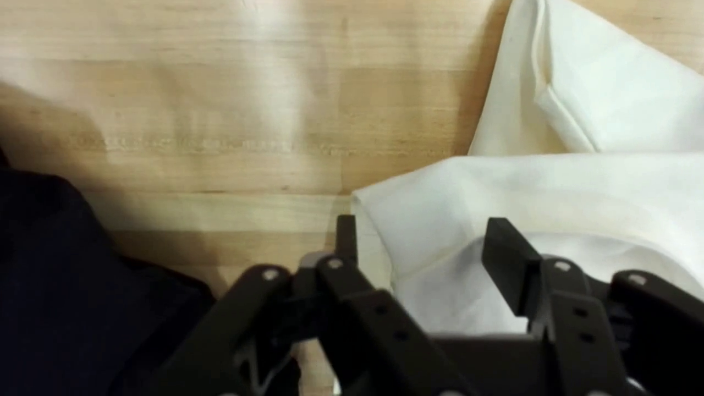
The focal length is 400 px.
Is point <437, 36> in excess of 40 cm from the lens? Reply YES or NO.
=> NO
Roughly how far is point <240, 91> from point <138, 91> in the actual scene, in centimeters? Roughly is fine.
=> About 6 cm
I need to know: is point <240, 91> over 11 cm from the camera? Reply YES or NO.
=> YES
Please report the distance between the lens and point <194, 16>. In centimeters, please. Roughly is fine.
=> About 22 cm
